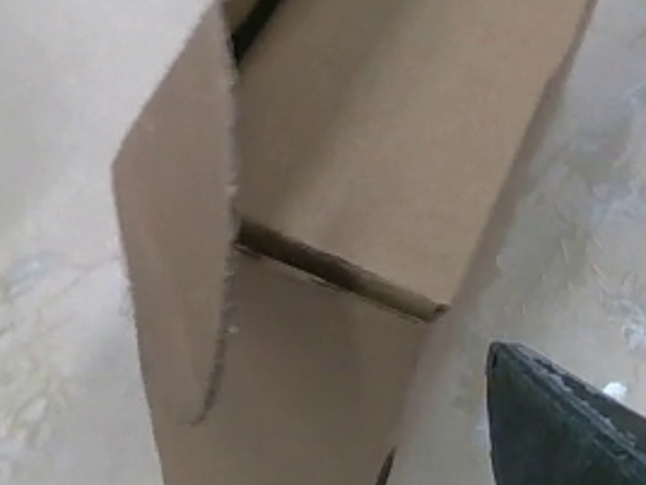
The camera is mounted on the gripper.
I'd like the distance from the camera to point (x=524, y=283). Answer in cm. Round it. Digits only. 40
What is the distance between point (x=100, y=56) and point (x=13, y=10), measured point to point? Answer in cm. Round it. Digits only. 6
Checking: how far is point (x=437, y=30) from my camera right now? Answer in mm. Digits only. 206
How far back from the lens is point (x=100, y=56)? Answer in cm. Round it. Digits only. 47
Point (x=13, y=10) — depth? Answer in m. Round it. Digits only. 0.49
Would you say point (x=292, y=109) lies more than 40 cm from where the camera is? No
